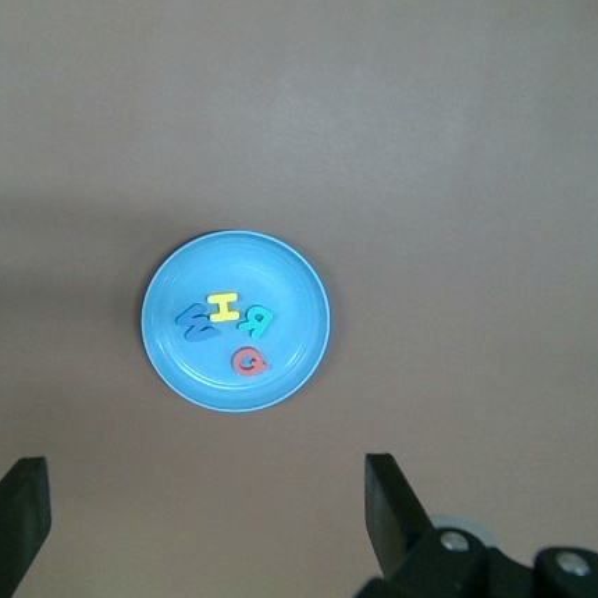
The blue plate at (x=235, y=312) has a width of 19 cm.
In this image, the depth of the blue plate at (x=235, y=312) is roughly 57 cm.
